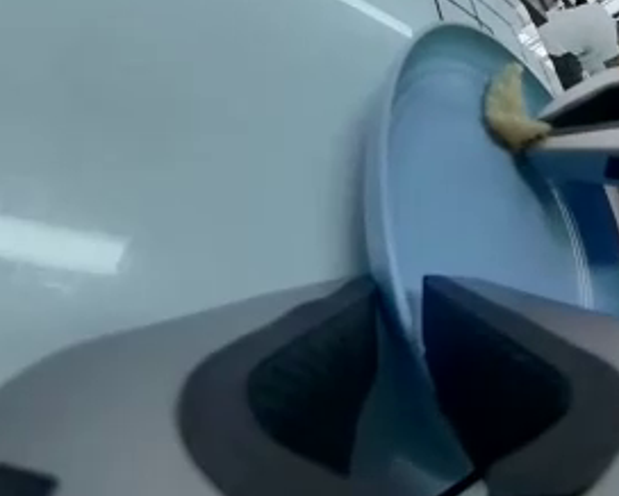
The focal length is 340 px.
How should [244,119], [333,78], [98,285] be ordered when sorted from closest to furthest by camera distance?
[98,285], [244,119], [333,78]

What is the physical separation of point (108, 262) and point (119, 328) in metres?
0.017

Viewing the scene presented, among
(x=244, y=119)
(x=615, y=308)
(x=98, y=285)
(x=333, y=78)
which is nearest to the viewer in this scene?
(x=98, y=285)

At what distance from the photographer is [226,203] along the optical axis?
11.3 centimetres

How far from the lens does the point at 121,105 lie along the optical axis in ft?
0.320

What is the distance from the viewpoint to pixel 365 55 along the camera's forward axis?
0.156 m

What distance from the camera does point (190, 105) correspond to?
109 millimetres

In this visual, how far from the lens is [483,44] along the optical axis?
0.553ft

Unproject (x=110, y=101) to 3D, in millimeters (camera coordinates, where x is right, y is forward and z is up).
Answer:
(-63, 96, 39)

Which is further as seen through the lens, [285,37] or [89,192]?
[285,37]

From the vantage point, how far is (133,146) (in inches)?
3.91

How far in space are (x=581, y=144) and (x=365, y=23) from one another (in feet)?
0.480

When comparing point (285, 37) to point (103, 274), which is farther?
point (285, 37)

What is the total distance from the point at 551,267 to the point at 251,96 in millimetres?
188

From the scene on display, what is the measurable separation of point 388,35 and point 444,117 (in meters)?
0.065

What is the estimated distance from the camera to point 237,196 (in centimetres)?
11.5

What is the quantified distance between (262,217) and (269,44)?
0.073m

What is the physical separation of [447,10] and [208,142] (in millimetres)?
239

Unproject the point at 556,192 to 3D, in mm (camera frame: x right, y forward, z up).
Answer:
(169, 200, 28)

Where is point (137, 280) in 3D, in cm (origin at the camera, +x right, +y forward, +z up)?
(-4.6, 9.7, -1.1)

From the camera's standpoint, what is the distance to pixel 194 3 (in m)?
0.112

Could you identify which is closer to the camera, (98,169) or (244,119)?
(98,169)

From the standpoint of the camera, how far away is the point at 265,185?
121 mm
